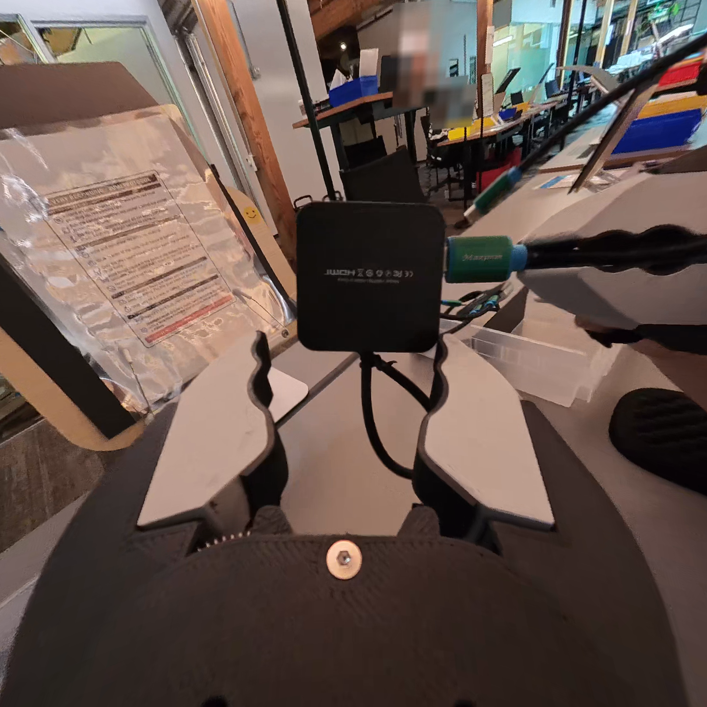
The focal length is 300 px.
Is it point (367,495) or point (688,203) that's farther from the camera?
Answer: point (367,495)
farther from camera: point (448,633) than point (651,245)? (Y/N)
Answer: N
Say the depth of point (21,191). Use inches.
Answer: 11.5 inches
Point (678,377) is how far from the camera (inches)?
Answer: 9.6 inches
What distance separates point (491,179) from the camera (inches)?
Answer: 155.1 inches
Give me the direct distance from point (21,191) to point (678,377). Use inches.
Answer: 24.6 inches
